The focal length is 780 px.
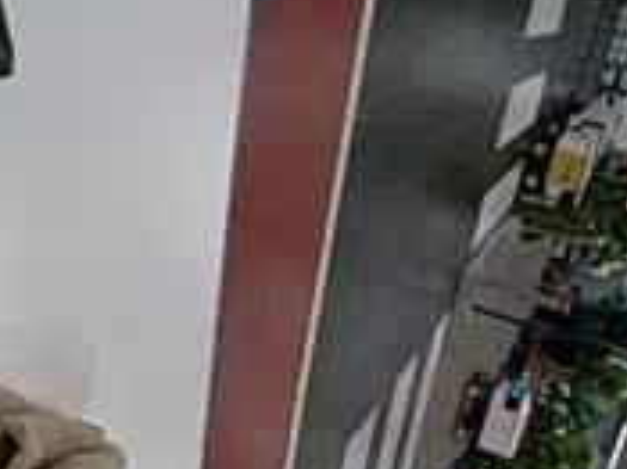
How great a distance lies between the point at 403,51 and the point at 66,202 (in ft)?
10.60

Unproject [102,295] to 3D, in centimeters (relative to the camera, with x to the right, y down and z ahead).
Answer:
(-11.9, 3.5, 44.0)

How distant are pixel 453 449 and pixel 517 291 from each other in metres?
1.90

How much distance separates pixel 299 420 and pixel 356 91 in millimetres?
1476

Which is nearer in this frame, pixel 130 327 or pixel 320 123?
pixel 130 327

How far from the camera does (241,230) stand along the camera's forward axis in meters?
2.65

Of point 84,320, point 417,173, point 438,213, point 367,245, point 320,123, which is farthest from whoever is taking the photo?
point 438,213

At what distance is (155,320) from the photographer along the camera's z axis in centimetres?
50.0

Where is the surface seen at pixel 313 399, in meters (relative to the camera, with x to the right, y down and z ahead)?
(0.002, 0.785, 3.644)

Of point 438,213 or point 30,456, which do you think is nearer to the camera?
point 30,456

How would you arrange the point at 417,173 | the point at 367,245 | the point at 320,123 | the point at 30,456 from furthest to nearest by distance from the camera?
the point at 417,173 → the point at 367,245 → the point at 320,123 → the point at 30,456

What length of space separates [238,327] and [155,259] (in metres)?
2.37

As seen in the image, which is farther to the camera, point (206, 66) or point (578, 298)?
point (578, 298)

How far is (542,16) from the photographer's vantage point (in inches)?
254.01

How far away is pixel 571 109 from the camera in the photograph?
9.28 m

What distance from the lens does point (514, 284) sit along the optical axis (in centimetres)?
856.5

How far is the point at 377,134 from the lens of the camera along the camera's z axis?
11.366ft

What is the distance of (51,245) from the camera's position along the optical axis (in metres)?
0.39

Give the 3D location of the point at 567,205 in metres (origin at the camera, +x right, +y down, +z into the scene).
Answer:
(2.736, -0.300, 8.320)

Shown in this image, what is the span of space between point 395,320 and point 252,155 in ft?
7.65

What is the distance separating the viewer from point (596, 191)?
8.83 meters

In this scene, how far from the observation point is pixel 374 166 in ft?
11.63

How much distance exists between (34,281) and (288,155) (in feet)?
7.93
